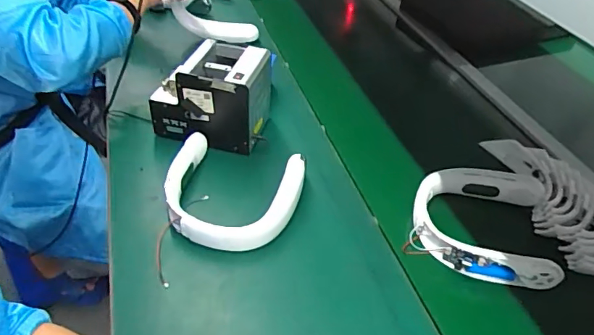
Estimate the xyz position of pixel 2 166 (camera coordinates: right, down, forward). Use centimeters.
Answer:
(-62.2, -0.2, 99.1)

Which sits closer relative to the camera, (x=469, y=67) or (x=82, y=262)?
(x=82, y=262)

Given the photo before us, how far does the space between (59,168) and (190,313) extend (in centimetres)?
57.8

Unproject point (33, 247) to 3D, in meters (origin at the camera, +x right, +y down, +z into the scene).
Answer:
(-0.618, 0.188, 1.101)

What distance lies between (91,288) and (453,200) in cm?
104.5

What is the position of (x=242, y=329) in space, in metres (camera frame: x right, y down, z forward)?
(-0.069, 0.204, 0.590)

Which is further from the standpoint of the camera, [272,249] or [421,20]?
[421,20]

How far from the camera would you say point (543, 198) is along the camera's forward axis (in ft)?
2.536

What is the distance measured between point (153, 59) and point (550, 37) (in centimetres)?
107.8

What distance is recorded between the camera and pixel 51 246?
42.24 inches

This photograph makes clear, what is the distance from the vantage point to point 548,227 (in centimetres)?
74.7

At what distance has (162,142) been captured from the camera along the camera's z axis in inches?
33.36

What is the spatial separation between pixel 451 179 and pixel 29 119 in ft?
2.803

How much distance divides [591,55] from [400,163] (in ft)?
2.580

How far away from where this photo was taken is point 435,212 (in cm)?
77.1

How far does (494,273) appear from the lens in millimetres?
669

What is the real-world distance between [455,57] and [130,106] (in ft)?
2.832

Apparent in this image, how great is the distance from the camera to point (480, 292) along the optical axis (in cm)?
71.0

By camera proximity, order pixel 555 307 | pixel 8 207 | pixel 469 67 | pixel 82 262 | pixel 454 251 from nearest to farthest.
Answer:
pixel 454 251, pixel 555 307, pixel 8 207, pixel 82 262, pixel 469 67

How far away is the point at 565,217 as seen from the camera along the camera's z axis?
74.4 cm

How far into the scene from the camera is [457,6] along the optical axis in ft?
4.600

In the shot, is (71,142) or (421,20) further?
(421,20)

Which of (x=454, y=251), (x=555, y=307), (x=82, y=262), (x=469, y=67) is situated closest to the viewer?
(x=454, y=251)
